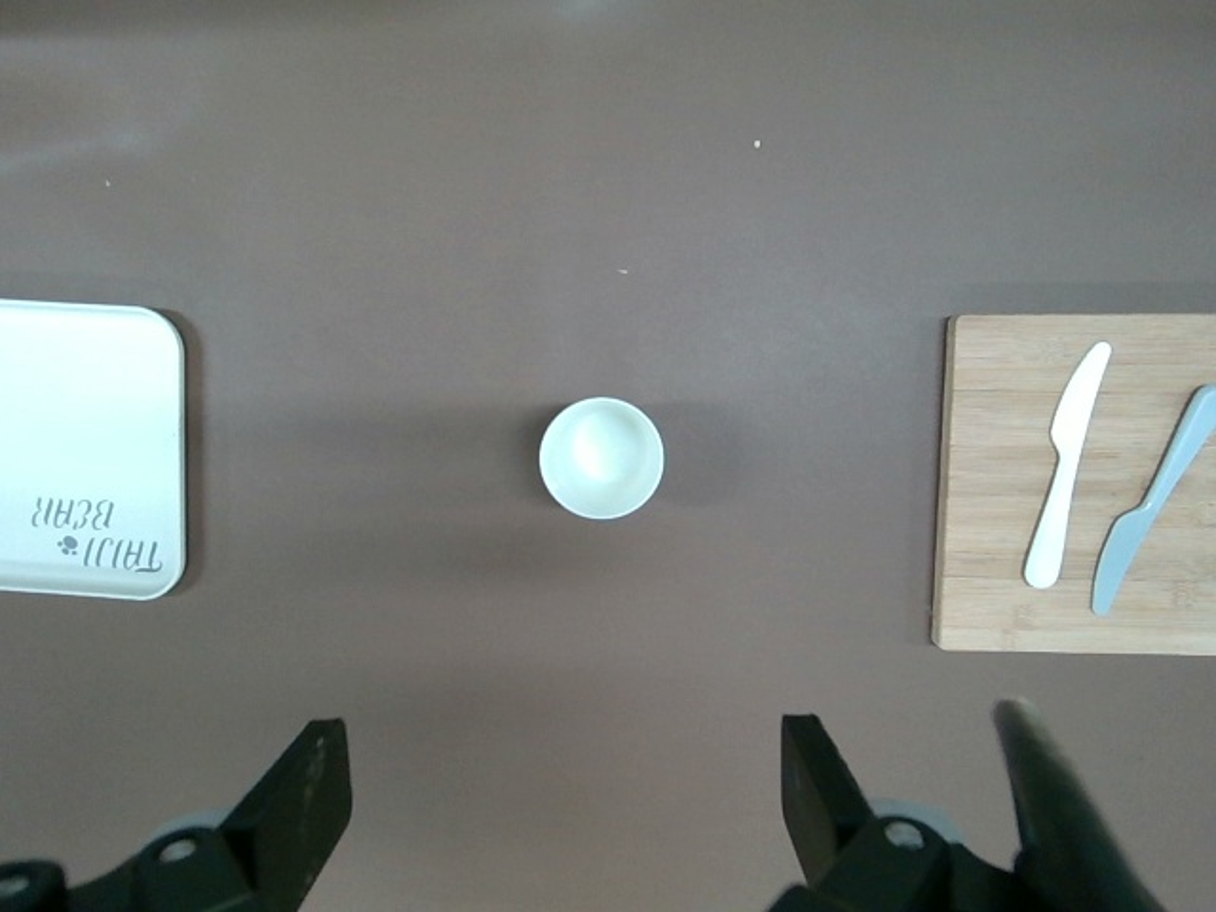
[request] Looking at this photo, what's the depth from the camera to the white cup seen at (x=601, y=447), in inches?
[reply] 19.5 in.
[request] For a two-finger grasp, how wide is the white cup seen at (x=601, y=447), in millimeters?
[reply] 77 mm.
